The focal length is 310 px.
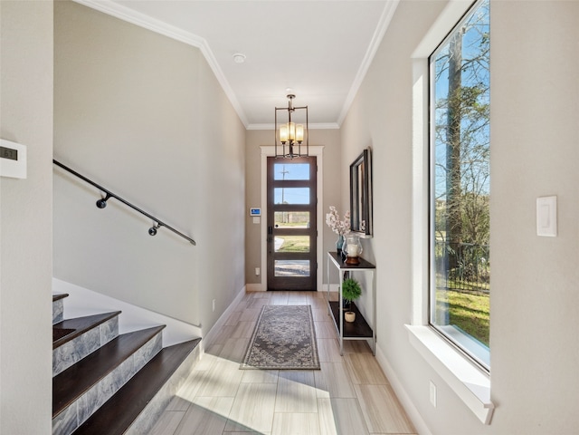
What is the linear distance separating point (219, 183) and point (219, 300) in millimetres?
1324

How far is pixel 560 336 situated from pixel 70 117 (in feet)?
10.5

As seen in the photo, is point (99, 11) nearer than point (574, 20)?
No

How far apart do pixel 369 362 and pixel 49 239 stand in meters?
2.53

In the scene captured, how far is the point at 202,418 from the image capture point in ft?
6.44

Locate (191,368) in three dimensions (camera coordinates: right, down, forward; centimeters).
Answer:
(-80, 123, 254)

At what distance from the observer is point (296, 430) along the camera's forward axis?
6.10 feet

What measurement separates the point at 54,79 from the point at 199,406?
2.71m

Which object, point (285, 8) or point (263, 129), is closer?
point (285, 8)

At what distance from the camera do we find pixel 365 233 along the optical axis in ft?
10.2

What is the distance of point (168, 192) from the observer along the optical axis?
8.78 feet

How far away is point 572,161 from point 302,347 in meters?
2.70

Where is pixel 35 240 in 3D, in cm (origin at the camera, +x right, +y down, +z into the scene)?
(-93, 8, 114)

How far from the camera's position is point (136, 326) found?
8.43ft

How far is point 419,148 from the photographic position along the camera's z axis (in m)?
1.91

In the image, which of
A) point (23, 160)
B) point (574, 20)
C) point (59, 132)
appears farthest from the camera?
point (59, 132)

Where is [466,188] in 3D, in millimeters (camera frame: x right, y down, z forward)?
(856, -138, 1502)

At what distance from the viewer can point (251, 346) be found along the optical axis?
304 centimetres

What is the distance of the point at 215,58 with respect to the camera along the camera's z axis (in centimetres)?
312

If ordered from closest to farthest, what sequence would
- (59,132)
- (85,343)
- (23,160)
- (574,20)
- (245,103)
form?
(574,20) → (23,160) → (85,343) → (59,132) → (245,103)

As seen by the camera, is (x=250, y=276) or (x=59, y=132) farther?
(x=250, y=276)

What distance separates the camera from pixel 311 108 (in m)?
4.61

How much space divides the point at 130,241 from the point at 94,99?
120 centimetres
